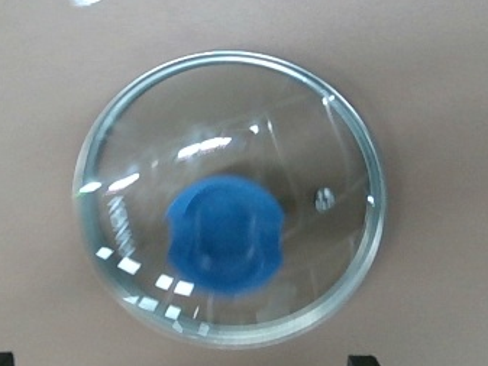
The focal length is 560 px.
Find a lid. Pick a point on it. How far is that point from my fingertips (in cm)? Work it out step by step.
Where the fingertips would meet: at (183, 365), depth ≈ 16.4 cm
Lid: at (229, 187), depth ≈ 26.8 cm
Ahead = object depth - fingertip depth = 26.8 - 16.4 = 10.4 cm
Right of the fingertips ≈ 1.5 cm
Down from the fingertips ≈ -4.6 cm
Total distance = √(ahead² + right² + down²) = √(10.4² + 1.5² + (-4.6)²) = 11.5 cm
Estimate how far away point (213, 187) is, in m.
0.268
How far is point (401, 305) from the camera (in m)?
0.327
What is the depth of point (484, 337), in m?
0.329
